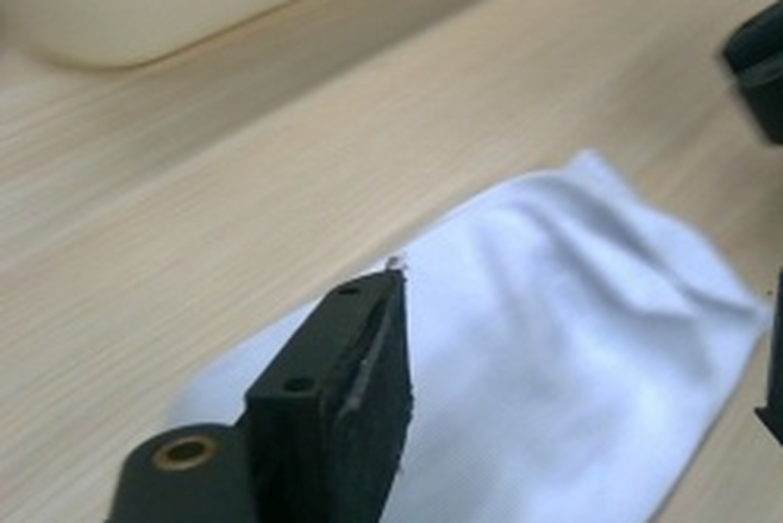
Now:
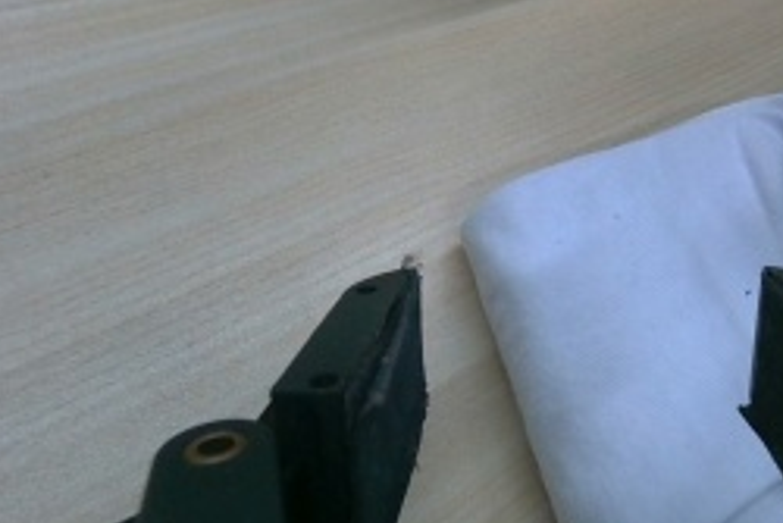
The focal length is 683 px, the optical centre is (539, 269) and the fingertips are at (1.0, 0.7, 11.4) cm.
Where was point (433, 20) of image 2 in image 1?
[140, 179]
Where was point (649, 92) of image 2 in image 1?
[409, 189]
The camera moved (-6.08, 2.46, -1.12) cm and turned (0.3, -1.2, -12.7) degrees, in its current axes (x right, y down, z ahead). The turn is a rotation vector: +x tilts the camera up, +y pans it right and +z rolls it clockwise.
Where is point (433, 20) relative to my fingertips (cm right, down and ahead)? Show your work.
Match in image 1: (140, 179)
Lens distortion: small
With the camera's turn undone = (140, 179) rotated by (-0.3, 1.2, 12.7) degrees = (188, 101)
Parallax in x = 188 − 433 = -245 px
Pixels from centre = 188 − 539 = -351 px
Depth = (focal length × move right − pixels from centre × move ahead) / parallax = (683 × (-6.08) − (-351) × (-1.12)) / (-245) = (-4152.64 − 393.12) / (-245) = -4545.76 / (-245) = 18.6 cm
Right of the camera = (x − centre x) × depth / focal length = (433 − 539) × 18.6 / 683 = -2.9 cm
Down from the camera = (y − centre y) × depth / focal length = (20 − 269) × 18.6 / 683 = -6.8 cm
Offset = (right, down, depth) − fingertips = (-2.9, -6.8, 18.6) − (1.0, 0.7, 11.4) = (-3.9, -7.5, 7.2) cm
Would the fingertips close on that exact spot? no
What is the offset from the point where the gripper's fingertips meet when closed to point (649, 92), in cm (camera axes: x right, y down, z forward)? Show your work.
Match in image 1: (409, 189)
Lens distortion: small
With the camera's turn undone = (409, 189) rotated by (-0.3, 1.2, 12.7) degrees = (444, 168)
Parallax in x = 444 − 649 = -205 px
Pixels from centre = 444 − 539 = -95 px
Depth = (focal length × move right − pixels from centre × move ahead) / parallax = (683 × (-6.08) − (-95) × (-1.12)) / (-205) = (-4152.64 − 106.4) / (-205) = -4259.04 / (-205) = 20.8 cm
Right of the camera = (x − centre x) × depth / focal length = (649 − 539) × 20.8 / 683 = 3.3 cm
Down from the camera = (y − centre y) × depth / focal length = (92 − 269) × 20.8 / 683 = -5.4 cm
Offset = (right, down, depth) − fingertips = (3.3, -5.4, 20.8) − (1.0, 0.7, 11.4) = (2.3, -6.1, 9.4) cm
Would the fingertips close on that exact spot? no
